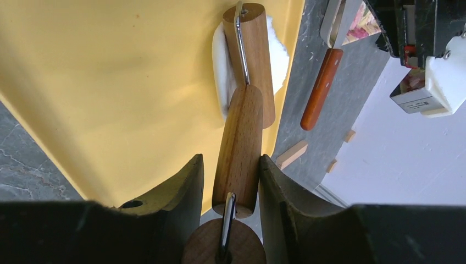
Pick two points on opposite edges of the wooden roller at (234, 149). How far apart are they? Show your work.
Physical size ≈ 2.4 cm
Edge pixels: (220, 148), (260, 153)
Apparent size = √((260 − 220)² + (153 − 148)²) = 40 px
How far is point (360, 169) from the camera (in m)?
0.75
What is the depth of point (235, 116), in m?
0.15
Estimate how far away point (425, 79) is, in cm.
16.6
